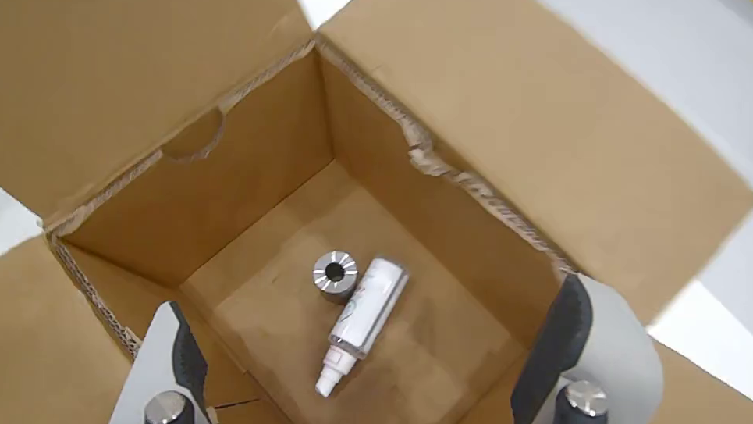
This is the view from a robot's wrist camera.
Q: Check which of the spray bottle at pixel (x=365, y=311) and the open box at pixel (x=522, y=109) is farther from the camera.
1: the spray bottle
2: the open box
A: 1
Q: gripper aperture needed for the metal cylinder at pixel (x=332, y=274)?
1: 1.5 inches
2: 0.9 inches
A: 1
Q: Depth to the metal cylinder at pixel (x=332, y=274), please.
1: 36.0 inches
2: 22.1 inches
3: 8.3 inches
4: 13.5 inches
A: 4
